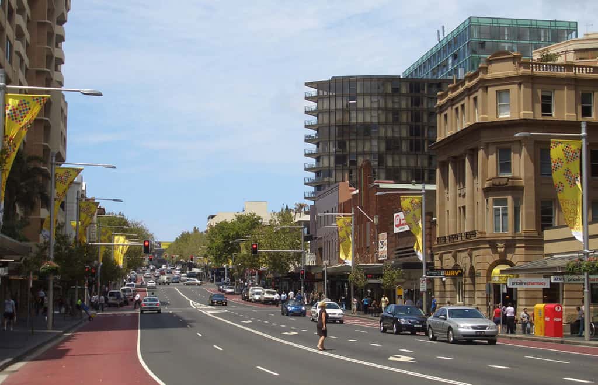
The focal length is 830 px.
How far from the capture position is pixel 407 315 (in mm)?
41031

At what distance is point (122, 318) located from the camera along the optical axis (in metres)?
60.4

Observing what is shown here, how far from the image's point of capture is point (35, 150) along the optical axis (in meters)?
71.9

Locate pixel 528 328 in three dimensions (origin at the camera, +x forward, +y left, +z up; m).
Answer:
(42.12, -11.67, -6.91)

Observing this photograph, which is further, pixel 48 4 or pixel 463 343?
pixel 48 4

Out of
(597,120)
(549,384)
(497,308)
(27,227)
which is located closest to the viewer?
(549,384)

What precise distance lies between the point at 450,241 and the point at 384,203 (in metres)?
18.3

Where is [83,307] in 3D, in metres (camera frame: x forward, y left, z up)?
(56.59, 14.75, -7.85)

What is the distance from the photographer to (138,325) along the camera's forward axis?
50094 millimetres

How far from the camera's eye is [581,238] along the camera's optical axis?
120 ft

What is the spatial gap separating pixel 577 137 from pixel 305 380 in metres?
38.5

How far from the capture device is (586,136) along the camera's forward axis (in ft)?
115

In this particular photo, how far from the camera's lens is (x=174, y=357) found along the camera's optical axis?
2648 centimetres

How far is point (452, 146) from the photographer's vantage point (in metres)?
60.0

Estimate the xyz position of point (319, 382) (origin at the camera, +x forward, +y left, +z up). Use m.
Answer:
(18.64, -0.45, -4.29)

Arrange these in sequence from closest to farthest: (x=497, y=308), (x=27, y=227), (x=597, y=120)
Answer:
(x=497, y=308)
(x=597, y=120)
(x=27, y=227)

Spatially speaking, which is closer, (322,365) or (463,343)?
(322,365)

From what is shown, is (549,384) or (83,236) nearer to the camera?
(549,384)

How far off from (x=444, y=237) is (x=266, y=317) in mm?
14567

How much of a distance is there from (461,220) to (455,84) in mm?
10109

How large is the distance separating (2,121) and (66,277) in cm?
2935

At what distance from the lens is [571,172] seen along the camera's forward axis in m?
36.7

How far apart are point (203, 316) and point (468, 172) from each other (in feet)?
74.1
